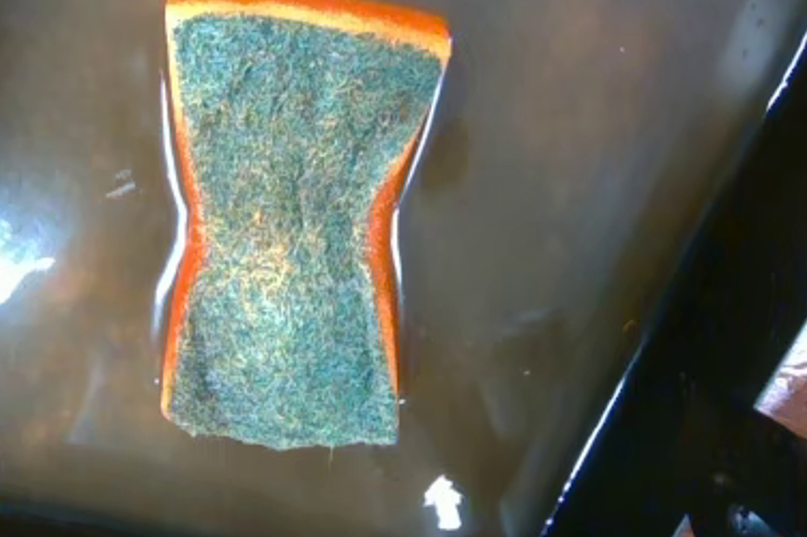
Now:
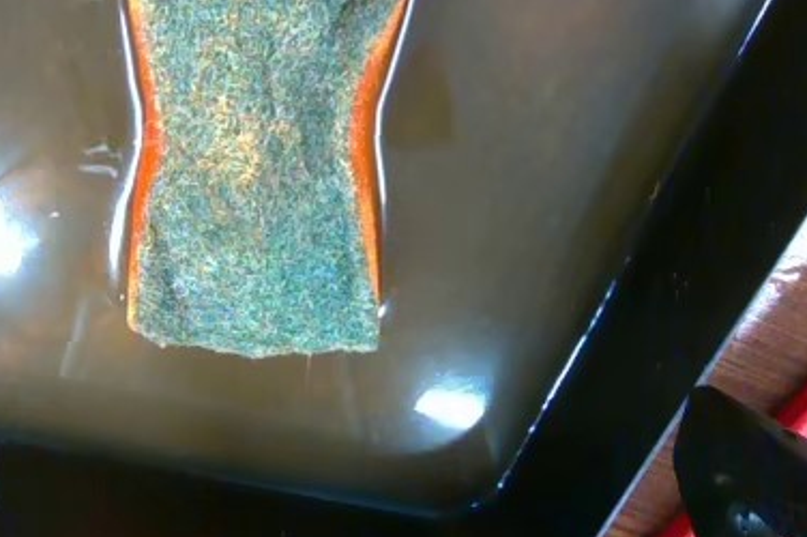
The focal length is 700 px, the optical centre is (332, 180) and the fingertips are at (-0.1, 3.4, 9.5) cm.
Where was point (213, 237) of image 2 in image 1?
[245, 336]
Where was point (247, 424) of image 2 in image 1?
[269, 510]
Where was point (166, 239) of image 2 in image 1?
[202, 334]
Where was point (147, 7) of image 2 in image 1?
[191, 132]
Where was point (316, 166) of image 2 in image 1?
[338, 271]
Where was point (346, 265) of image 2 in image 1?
[366, 361]
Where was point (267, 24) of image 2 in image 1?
[298, 149]
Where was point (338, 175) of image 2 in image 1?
[357, 277]
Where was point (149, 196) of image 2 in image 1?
[189, 293]
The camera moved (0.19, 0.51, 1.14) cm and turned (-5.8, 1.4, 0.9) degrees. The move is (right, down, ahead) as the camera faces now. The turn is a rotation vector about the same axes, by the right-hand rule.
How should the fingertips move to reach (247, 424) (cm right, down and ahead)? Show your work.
In image 1: (269, 510)
Lens distortion: small
Corrected for the turn = (269, 510) rotated by (5.8, -1.4, -0.9) degrees = (259, 429)
Parallax in x = 259 - 247 = 12 px
Pixels from centre = 259 - 332 = -73 px
Depth = (focal length * move right - pixels from centre * move ahead) / parallax = (700 * 0.19 - (-73) * 1.14) / 12 = (133 - (-83.22)) / 12 = 216.22 / 12 = 18.0 cm
Right of the camera = (x - centre x) * depth / focal length = (247 - 332) * 18.0 / 700 = -2.2 cm
Down from the camera = (y - centre y) * depth / focal length = (424 - 180) * 18.0 / 700 = 6.3 cm
From the fingertips = (right, down, depth) - fingertips = (-2.2, 6.3, 18.0) - (-0.1, 3.4, 9.5) = (-2.1, 2.9, 8.5) cm
Is that point where the fingertips would close? no
